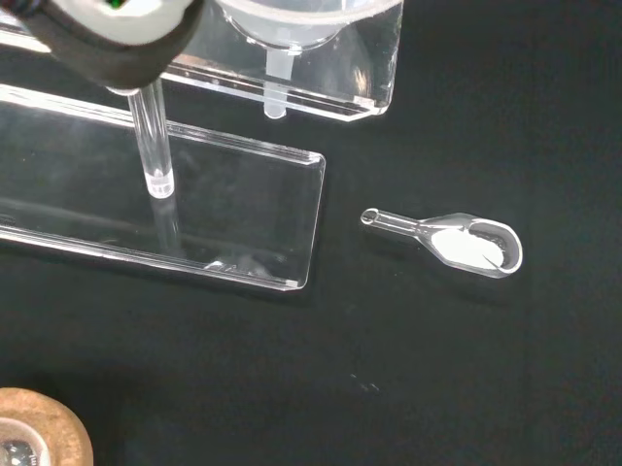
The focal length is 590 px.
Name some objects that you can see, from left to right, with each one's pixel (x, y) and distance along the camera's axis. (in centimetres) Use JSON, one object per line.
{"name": "clear acrylic stand", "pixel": [239, 210], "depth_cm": 37.6}
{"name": "clear acrylic stand", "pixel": [330, 58], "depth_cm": 20.5}
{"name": "glass weighing scoop", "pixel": [487, 248], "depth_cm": 38.7}

